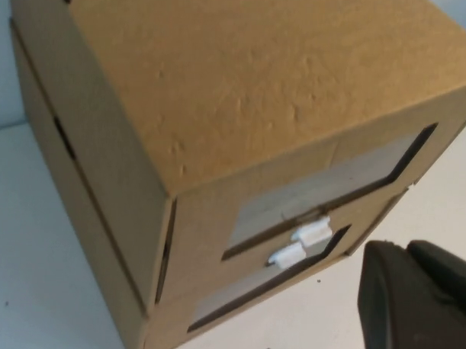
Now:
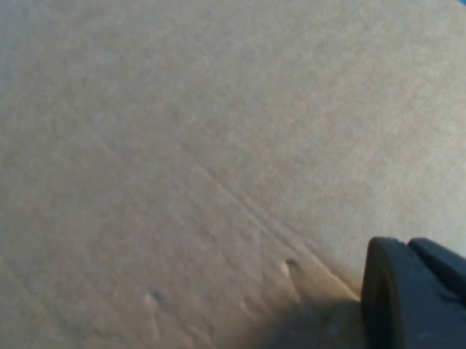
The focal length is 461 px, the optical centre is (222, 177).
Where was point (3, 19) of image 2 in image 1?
out of view
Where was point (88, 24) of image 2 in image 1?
out of view
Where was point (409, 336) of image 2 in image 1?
on the gripper
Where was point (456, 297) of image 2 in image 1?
on the gripper
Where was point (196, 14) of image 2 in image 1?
out of view
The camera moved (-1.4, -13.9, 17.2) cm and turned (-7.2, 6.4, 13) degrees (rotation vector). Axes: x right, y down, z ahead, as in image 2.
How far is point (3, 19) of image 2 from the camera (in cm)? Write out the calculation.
In image 1: out of view, so can't triangulate
Depth by eye ≈ 16.4 cm
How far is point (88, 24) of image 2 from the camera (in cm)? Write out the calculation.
In image 1: out of view, so can't triangulate
Depth by eye ≈ 16.9 cm
